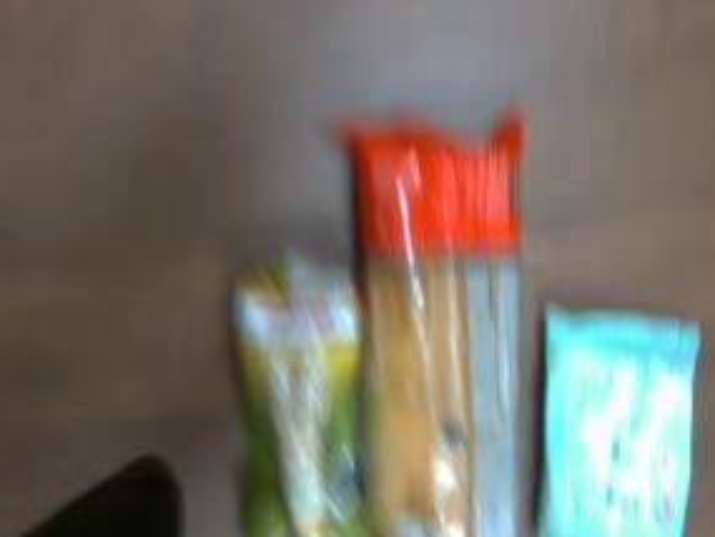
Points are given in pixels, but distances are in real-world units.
Estimate the distance that separates the spot at pixel (565,483) and the spot at pixel (666,530). ~5.8 centimetres
Could you estimate how far the spot at pixel (48,382) is from the camera? ~40.3 centimetres
Roughly how far is the spot at pixel (638,134) from the spot at pixel (676,525) in the actual scene? ~20.0 centimetres
Report the point-to-point distance between the spot at pixel (287,199) and the spot at pixel (48,382). ~13.7 centimetres
Depth reading at the spot at pixel (71,327)? ~40.1 centimetres
Depth of the spot at pixel (676,525) from the viewer? ~40.0 centimetres
Camera distance of the spot at pixel (638,134)? ~41.0 centimetres
